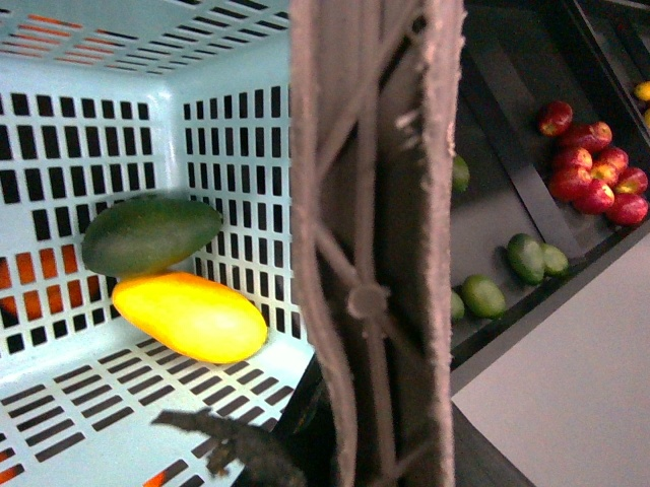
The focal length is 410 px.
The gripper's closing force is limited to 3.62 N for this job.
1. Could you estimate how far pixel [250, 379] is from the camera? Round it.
Roughly 27 cm from the viewpoint.
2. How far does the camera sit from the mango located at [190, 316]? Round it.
28 cm, roughly.
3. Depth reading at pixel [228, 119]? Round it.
Roughly 28 cm.
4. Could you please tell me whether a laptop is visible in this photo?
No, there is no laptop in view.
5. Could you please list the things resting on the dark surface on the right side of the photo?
There are groups of red, green and yellow items that look like fruit.
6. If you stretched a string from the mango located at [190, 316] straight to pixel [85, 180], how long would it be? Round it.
Estimated: 12 cm.
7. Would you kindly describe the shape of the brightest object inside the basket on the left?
It is a rounded, elongated oval.
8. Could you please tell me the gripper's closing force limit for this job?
3.62 N
